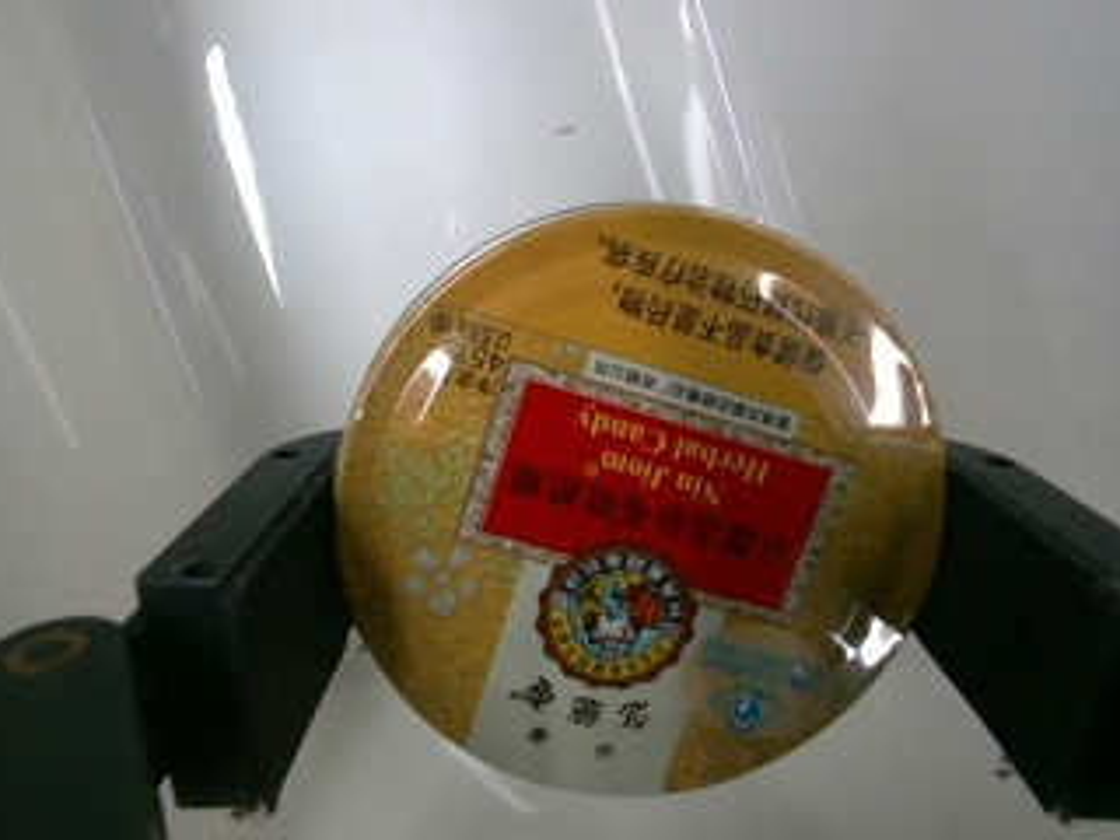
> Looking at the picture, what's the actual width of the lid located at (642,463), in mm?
67 millimeters
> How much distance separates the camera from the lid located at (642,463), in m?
0.082 meters
